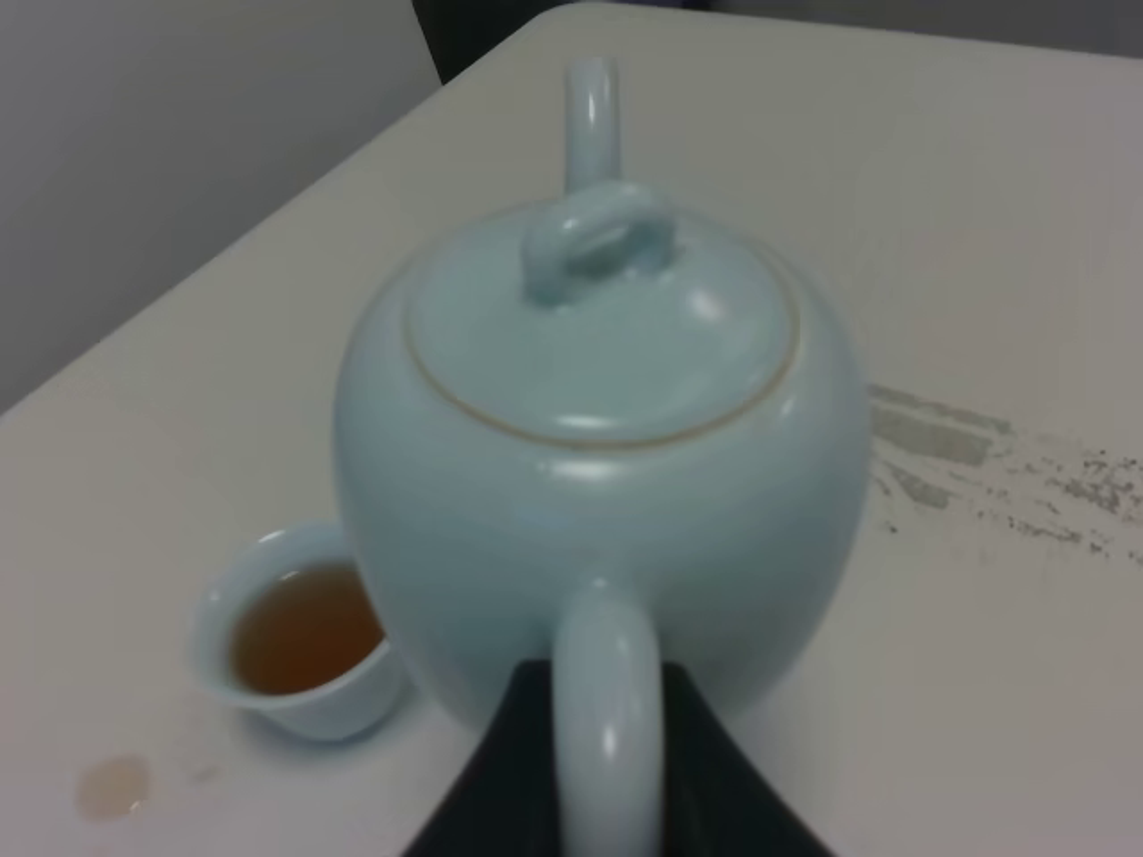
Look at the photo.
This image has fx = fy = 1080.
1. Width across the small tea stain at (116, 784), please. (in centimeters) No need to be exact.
2
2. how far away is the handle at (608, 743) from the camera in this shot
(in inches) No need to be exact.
4
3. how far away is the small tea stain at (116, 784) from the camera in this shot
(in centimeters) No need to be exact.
29
